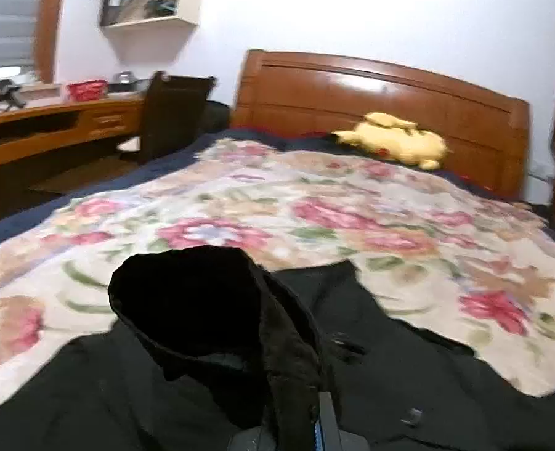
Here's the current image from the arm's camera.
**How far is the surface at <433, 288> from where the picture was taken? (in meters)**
0.580 m

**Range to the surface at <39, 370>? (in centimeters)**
29.9 cm

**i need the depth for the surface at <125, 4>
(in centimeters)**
178.4 cm

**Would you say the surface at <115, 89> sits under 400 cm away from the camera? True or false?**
true

